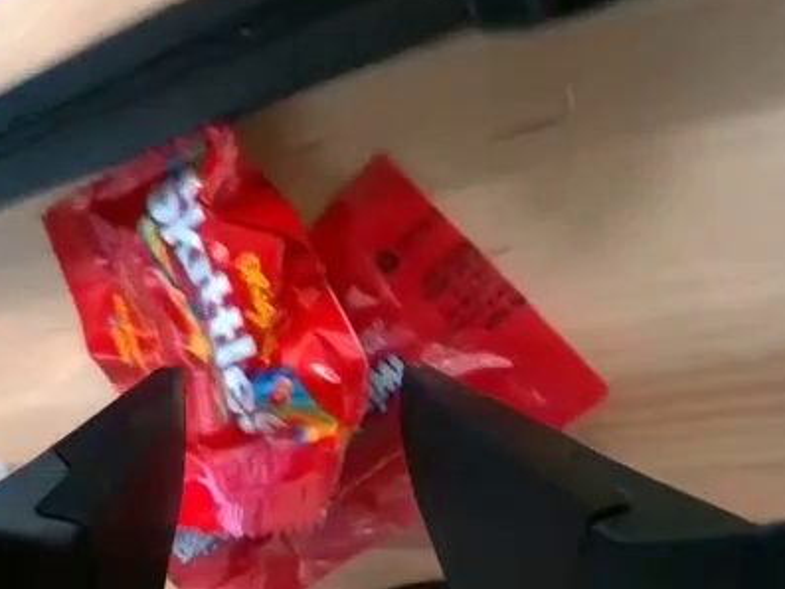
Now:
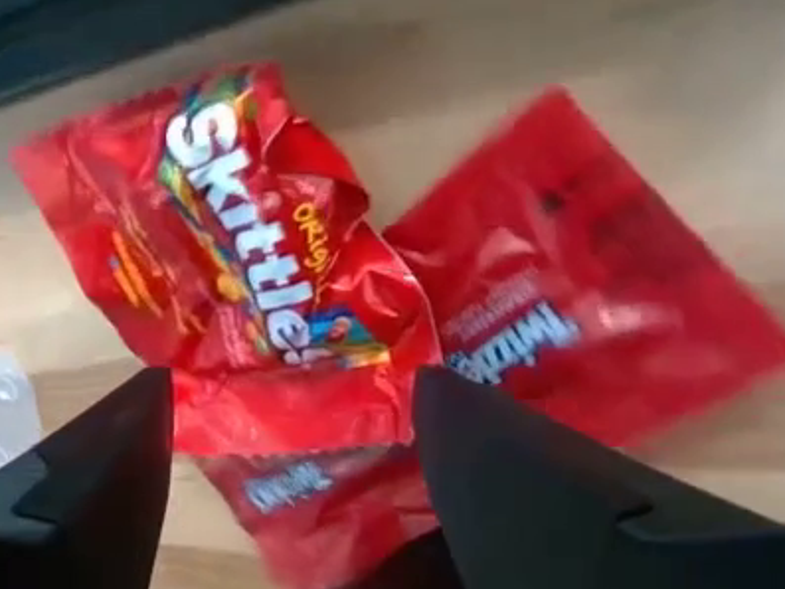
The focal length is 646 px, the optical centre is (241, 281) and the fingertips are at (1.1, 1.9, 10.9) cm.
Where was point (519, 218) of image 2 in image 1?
[365, 275]
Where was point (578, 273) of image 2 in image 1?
[419, 325]
